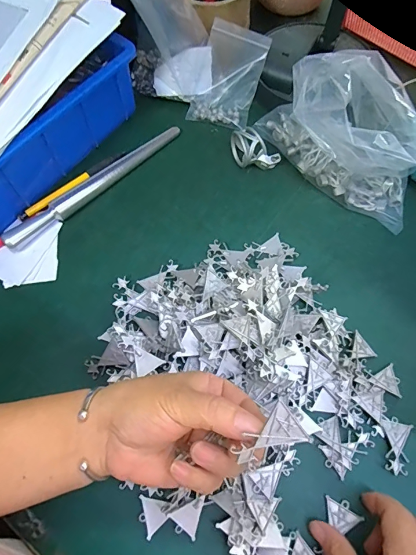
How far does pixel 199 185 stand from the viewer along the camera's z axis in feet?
1.437

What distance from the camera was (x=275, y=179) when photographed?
1.444 ft

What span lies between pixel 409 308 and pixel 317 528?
21.7 centimetres

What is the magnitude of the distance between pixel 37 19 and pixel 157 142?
16.2cm

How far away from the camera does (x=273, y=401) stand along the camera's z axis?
1.050ft

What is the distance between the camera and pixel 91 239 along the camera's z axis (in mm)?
405

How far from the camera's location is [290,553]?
0.924ft

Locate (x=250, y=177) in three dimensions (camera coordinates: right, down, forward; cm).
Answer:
(5.1, -11.9, 44.3)

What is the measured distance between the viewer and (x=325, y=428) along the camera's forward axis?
321 mm

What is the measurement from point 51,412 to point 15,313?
16.2 centimetres

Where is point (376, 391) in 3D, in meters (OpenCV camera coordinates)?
(0.151, 0.102, 0.333)

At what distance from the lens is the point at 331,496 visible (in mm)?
303

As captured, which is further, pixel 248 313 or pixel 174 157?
pixel 174 157

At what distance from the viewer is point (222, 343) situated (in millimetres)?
326

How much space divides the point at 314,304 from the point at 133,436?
221 millimetres

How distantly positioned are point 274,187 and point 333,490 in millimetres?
311

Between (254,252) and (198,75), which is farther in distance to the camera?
(198,75)

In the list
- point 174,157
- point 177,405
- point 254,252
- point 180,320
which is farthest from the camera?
point 174,157

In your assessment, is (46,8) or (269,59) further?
(269,59)

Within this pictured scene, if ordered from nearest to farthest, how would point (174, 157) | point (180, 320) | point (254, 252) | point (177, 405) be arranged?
point (177, 405) < point (180, 320) < point (254, 252) < point (174, 157)

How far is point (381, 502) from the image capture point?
27.4cm

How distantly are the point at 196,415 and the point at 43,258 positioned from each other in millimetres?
261

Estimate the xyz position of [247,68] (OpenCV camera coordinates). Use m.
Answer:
(0.051, -0.267, 0.473)
